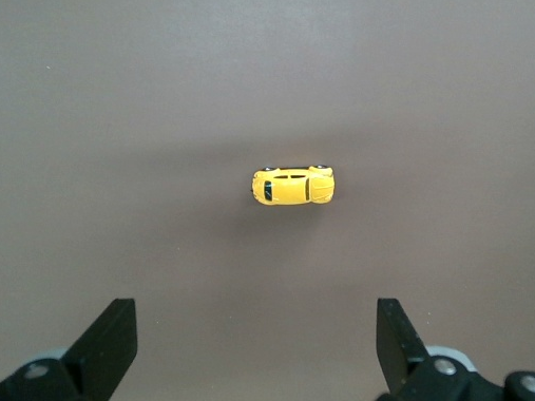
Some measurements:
Question: Is the yellow beetle car at (292, 186) leftward or rightward of the gripper?
Answer: Right.

Question: tcp to the yellow beetle car at (292, 186) along the approach axis, how far
Give it in millimetres.
Answer: 347 mm.

